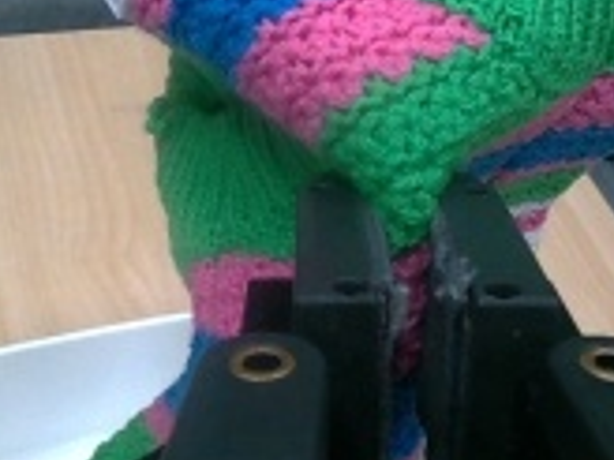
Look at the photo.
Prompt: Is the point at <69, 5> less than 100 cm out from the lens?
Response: No.

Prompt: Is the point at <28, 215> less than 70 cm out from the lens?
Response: Yes.

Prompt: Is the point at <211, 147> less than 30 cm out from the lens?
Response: Yes.

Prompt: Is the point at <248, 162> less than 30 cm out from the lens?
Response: Yes.

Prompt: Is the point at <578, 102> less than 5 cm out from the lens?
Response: No.

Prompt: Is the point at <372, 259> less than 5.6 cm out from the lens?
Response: No.

